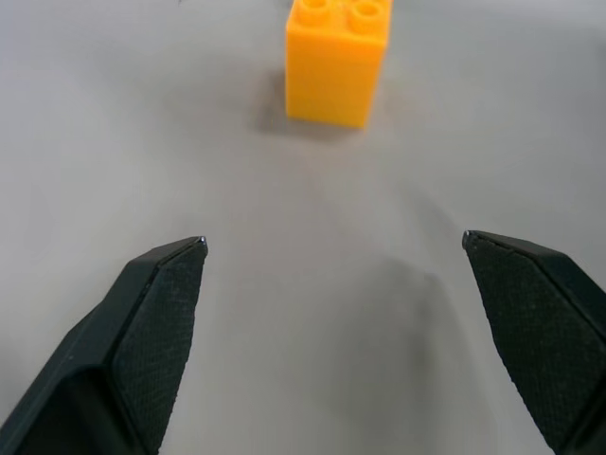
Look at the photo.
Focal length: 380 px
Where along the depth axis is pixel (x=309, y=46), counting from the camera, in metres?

0.112

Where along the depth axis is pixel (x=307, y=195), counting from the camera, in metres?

0.121

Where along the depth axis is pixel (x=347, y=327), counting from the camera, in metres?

0.101

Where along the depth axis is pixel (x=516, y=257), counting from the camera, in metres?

0.077

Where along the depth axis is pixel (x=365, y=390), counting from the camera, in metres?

0.092

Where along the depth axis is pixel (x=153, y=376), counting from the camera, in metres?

0.065

